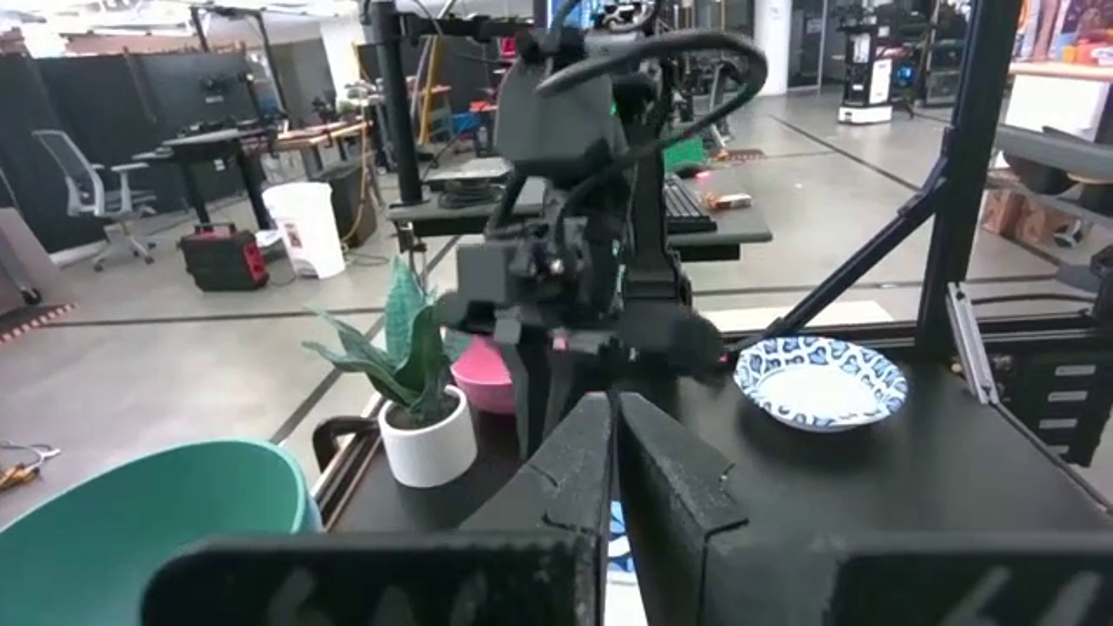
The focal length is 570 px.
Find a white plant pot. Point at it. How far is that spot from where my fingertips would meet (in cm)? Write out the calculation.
Where the fingertips would meet: pixel (613, 417), depth ≈ 11.0 cm
White plant pot: pixel (430, 452), depth ≈ 59.7 cm
Ahead = object depth - fingertip depth = 59.7 - 11.0 = 48.7 cm
Right of the fingertips ≈ -14.9 cm
Down from the fingertips ≈ 12.3 cm
Straight-line distance = √(ahead² + right² + down²) = √(48.7² + (-14.9)² + 12.3²) = 52.4 cm
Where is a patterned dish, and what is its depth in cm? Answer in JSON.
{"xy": [821, 381], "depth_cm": 69.6}
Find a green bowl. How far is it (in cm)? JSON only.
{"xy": [87, 546], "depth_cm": 25.2}
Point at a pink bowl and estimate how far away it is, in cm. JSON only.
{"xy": [480, 362], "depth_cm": 75.0}
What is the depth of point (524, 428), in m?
0.356
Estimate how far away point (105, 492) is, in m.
0.251
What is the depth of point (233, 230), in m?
3.770
